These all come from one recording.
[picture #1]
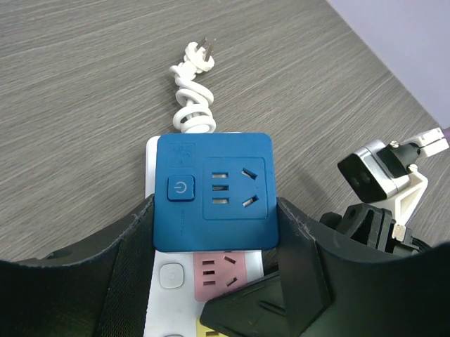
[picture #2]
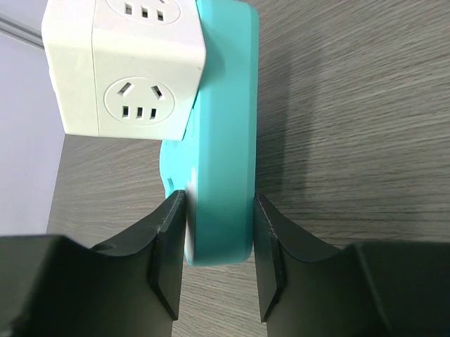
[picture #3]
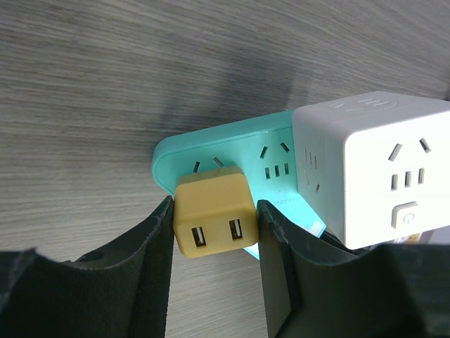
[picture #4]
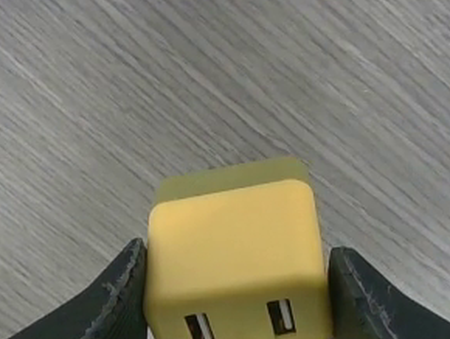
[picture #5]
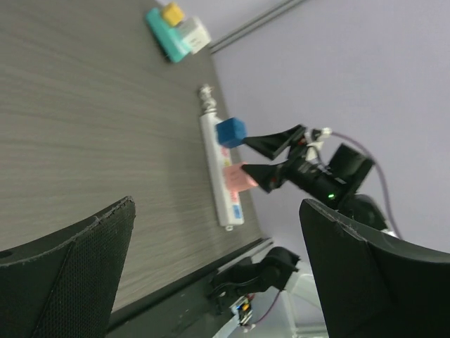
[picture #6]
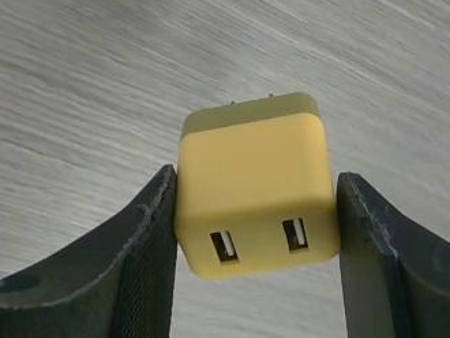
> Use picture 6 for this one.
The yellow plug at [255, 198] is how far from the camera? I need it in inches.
5.1in
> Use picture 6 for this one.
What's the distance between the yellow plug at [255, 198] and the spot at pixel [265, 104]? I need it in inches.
1.3in
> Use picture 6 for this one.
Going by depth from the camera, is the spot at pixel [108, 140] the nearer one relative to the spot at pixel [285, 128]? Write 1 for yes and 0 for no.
0
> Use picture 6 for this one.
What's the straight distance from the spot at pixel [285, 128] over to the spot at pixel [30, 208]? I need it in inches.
5.8in
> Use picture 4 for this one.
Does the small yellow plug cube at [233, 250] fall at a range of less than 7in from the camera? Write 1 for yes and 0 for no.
1
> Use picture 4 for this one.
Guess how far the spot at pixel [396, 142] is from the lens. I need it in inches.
8.0in
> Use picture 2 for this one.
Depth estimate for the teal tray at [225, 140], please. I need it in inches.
5.2in
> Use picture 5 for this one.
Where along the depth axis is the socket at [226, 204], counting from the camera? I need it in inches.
26.1in
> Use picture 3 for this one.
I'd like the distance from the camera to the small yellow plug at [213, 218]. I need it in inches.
5.0in
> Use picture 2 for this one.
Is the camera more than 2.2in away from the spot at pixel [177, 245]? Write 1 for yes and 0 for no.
1
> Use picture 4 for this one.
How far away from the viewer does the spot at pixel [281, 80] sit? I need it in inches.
8.0in
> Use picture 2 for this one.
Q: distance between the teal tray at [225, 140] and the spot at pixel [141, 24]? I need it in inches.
2.4in
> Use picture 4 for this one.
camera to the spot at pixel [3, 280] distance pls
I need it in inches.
8.2in
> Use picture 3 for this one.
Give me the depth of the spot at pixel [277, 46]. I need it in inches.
8.3in
